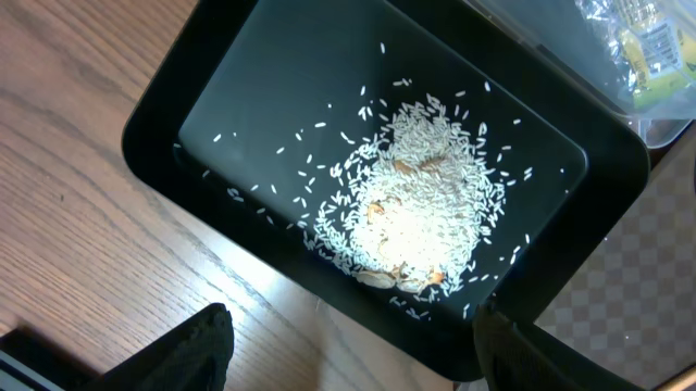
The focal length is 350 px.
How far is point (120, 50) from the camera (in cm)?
23.6
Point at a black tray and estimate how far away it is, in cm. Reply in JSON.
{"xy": [298, 64], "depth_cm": 23.4}
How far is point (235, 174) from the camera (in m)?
0.246
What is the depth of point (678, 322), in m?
0.261
